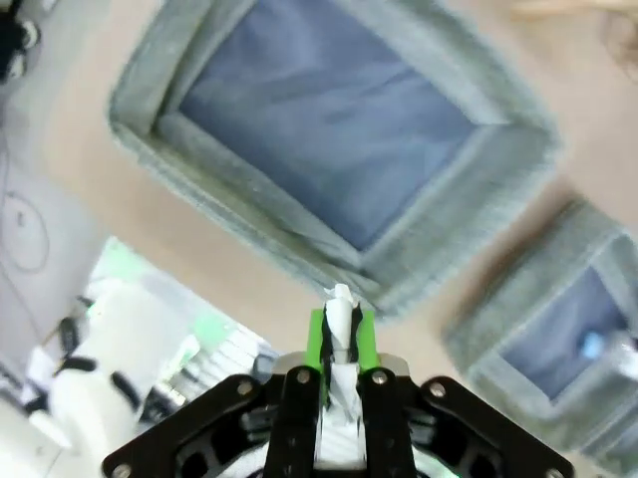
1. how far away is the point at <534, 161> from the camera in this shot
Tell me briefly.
The distance between the lens and the point at <534, 161> is 23.4 cm.
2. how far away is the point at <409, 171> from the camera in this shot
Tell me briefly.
The distance between the lens and the point at <409, 171> is 30.5 cm.
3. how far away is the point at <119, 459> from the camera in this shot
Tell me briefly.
The distance between the lens and the point at <119, 459> is 7.2 cm.
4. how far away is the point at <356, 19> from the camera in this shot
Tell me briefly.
The distance between the lens and the point at <356, 19> is 25.8 cm.
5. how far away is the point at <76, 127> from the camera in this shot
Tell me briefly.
The distance between the lens and the point at <76, 127> is 29.7 cm.
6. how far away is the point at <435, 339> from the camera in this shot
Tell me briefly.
The distance between the lens and the point at <435, 339> is 37.6 cm.
